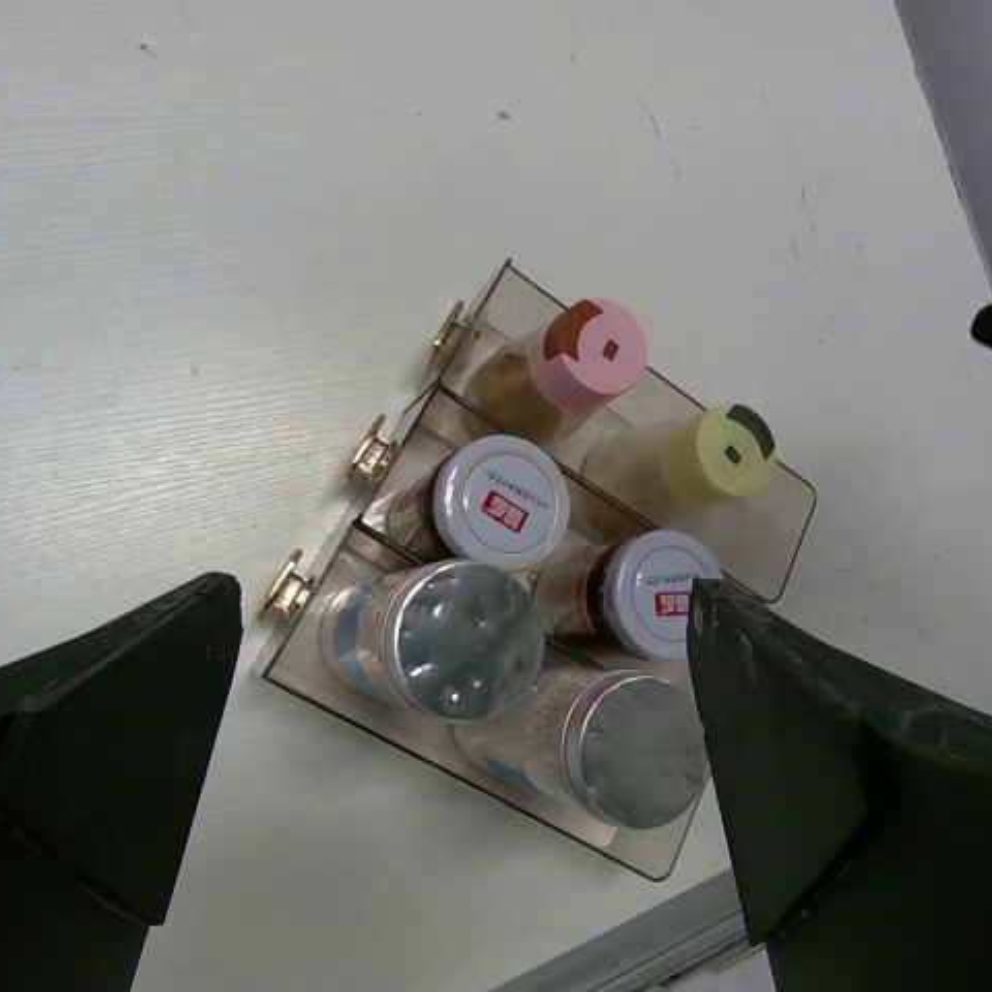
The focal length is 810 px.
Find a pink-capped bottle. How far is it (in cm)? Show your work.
Position in the image: (548, 381)
Endpoints: (494, 418), (637, 323)
Apparent size = √((637 - 494)² + (418 - 323)²) = 172 px
Actual size ≈ 8.5 cm
Distance = focal length · actual size / apparent size = 810 · 8.5 / 172 = 40.0 cm
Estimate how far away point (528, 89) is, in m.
0.514
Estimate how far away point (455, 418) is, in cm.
45.0
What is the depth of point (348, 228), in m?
0.456
